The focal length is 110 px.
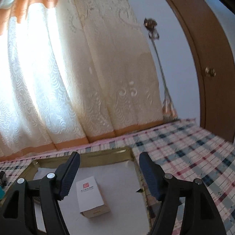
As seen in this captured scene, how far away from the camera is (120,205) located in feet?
0.458

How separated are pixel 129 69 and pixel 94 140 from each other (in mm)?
287

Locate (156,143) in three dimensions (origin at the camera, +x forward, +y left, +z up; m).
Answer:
(0.312, -0.119, -0.076)

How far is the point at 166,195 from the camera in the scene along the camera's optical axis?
0.051m

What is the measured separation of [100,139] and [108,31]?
0.398 m

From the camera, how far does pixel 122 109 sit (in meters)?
0.390

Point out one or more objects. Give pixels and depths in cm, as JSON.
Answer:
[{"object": "small carton", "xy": [92, 198], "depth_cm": 13.8}]

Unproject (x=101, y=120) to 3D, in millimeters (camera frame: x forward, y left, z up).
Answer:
(390, 56, -10)

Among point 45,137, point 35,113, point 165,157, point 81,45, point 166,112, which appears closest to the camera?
point 165,157

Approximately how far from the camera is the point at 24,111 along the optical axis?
31.1cm

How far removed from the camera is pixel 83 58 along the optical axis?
31.7 cm

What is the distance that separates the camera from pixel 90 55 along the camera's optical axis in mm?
315

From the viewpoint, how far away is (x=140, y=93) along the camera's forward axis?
1.257ft

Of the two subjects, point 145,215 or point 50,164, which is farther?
point 50,164

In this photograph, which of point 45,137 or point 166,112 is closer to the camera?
point 45,137

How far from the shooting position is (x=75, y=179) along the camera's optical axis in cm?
22.1

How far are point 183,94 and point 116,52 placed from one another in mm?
389

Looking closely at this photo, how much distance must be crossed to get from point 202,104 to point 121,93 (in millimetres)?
544
